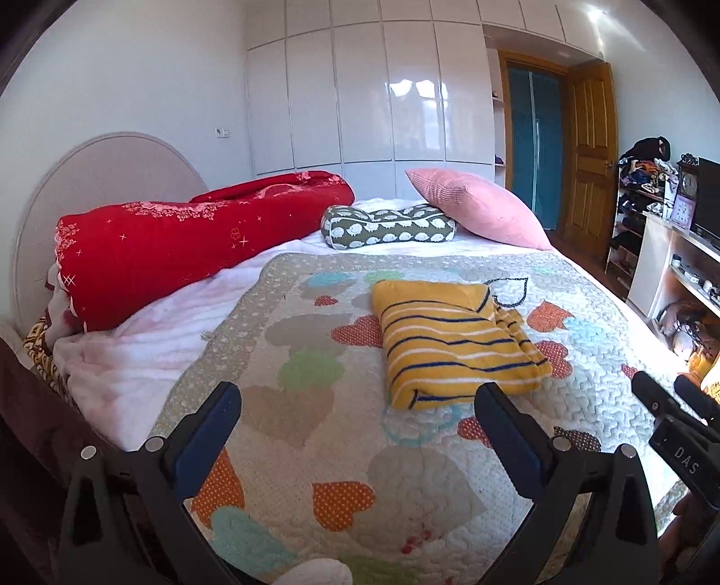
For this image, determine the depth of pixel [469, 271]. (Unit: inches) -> Estimated at 23.7 in.
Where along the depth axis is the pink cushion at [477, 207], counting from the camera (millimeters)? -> The camera is 632 mm from the pink cushion at [477, 207].
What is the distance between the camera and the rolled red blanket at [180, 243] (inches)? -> Around 23.4 in.
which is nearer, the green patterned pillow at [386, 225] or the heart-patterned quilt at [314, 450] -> The heart-patterned quilt, by the look of it.
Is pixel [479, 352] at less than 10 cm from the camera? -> No.
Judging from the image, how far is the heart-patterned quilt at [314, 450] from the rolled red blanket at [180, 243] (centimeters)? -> ~61.3 cm
